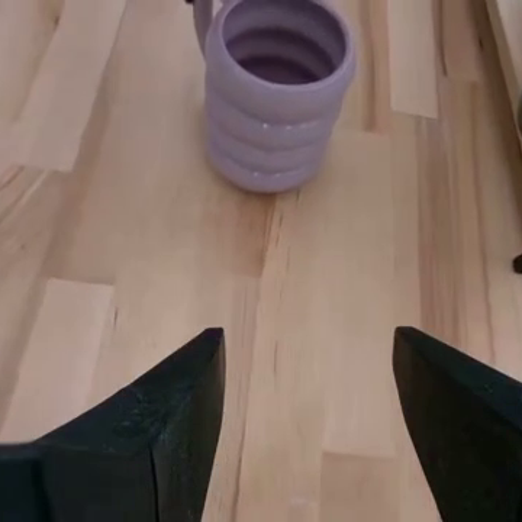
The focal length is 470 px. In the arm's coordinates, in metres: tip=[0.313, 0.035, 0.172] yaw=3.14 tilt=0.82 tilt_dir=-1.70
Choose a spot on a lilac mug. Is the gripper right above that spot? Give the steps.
Lilac mug: at (276, 42)
Spot straight below the gripper: (246, 432)
Gap right in the image ~ 0.006 m
Gap up in the image ~ 0.217 m
Image right, in the arm's axes = (cos(yaw), sin(yaw)) = (cos(3.14), sin(3.14)) = (-1.000, 0.002)
Image up, in the arm's axes = (-sin(yaw), cos(yaw)) = (-0.002, -1.000)
Move = gap right * image right + gap up * image up = 0.006 * (-1.000, 0.002) + 0.217 * (-0.002, -1.000) = (-0.006, -0.217) m
New position = tip + move = (0.313, 0.035) + (-0.006, -0.217) = (0.307, -0.182) m
Distance to move = sqrt((-0.006)**2 + (-0.217)**2) = 0.217 m
Lined up (within 0.02 m)? 0.217 >= 0.02, so no
